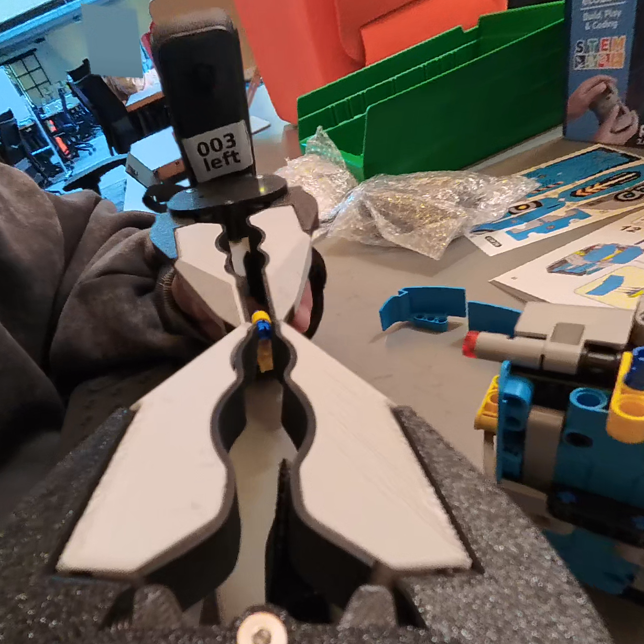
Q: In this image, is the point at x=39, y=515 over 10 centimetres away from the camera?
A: nope
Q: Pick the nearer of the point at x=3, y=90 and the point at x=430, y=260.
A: The point at x=430, y=260 is nearer the lens.
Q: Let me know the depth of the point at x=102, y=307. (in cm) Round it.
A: Depth: 33 centimetres.
